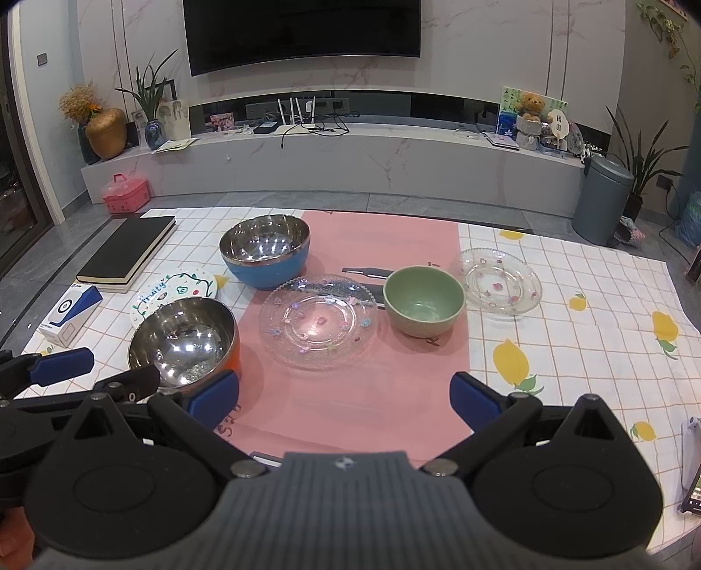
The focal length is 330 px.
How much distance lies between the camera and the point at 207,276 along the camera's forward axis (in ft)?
1.55

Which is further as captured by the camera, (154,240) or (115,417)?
(154,240)

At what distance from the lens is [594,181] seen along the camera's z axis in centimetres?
112.9

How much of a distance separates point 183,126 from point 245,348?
1.83 metres

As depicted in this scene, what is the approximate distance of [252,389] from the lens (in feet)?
1.13

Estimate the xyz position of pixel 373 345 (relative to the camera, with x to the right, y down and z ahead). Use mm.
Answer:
(33, 58, 386)

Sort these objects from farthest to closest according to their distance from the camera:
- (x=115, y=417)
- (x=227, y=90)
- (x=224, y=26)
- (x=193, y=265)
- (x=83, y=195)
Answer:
(x=83, y=195)
(x=227, y=90)
(x=224, y=26)
(x=193, y=265)
(x=115, y=417)

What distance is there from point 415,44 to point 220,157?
113.4 centimetres

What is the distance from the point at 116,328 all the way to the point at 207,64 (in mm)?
1611

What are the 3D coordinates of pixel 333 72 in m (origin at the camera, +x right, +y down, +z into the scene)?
(-0.062, -1.139, 1.395)

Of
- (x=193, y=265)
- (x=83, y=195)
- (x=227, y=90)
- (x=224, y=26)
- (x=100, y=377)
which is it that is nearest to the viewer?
(x=100, y=377)

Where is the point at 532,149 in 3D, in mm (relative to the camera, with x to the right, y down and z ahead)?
(932, -727, 1327)

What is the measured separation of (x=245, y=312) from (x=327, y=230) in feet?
0.73

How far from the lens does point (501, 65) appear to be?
120.4cm

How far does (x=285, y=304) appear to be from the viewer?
0.44 meters

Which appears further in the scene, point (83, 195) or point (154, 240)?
point (83, 195)

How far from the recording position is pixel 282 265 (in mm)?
416

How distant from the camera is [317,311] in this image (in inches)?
16.83

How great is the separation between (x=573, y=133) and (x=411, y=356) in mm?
1743

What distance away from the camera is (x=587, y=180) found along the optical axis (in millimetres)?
1180

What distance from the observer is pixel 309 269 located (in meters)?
0.49

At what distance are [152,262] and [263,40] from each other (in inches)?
54.23
